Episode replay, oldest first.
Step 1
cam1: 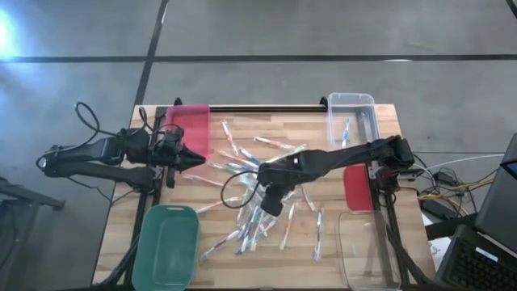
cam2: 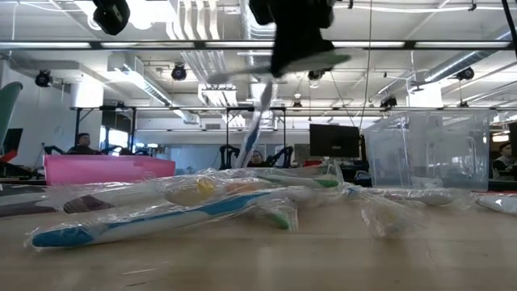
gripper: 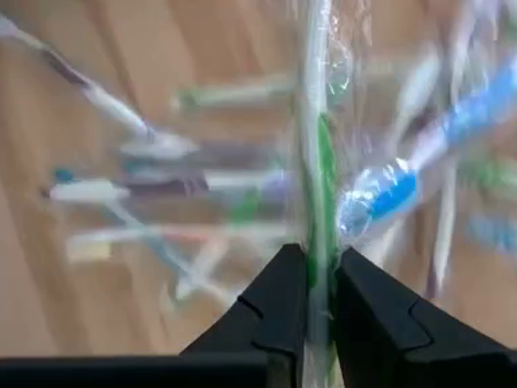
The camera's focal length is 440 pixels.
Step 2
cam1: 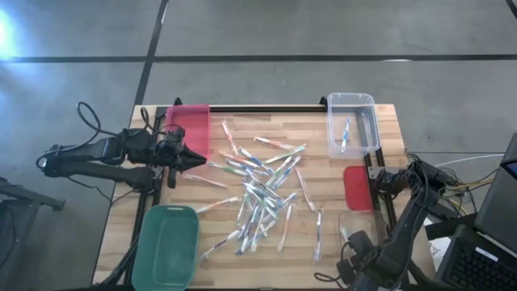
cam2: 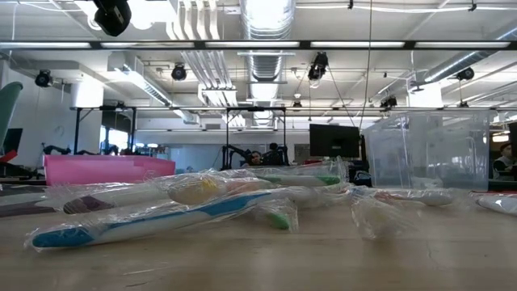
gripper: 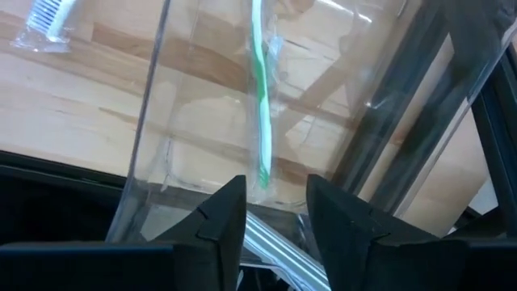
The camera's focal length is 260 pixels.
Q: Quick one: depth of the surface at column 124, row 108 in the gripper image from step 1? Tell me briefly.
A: 29.4 cm.
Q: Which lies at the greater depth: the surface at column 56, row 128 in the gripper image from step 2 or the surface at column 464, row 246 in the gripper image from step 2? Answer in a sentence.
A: My answer is the surface at column 56, row 128 in the gripper image from step 2.
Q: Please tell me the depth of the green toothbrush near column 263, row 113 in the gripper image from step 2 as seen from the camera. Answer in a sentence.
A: It's roughly 20.9 cm from the lens.
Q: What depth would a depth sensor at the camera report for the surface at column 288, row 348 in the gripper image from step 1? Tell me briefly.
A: 6.0 cm.
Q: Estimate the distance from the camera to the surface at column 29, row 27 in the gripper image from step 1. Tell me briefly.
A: Roughly 32.2 cm.
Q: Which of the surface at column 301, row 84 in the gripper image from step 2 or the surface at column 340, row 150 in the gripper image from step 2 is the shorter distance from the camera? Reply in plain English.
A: Looks like the surface at column 301, row 84 in the gripper image from step 2.
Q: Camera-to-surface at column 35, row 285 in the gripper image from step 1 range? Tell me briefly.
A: Close to 31.7 cm.
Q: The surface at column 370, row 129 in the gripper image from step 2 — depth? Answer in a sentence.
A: It's 23.8 cm away.
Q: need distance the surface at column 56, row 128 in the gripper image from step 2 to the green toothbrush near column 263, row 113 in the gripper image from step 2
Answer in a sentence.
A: The distance is about 15.4 cm.
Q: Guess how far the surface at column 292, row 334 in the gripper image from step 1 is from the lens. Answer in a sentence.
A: It's about 6.4 cm away.
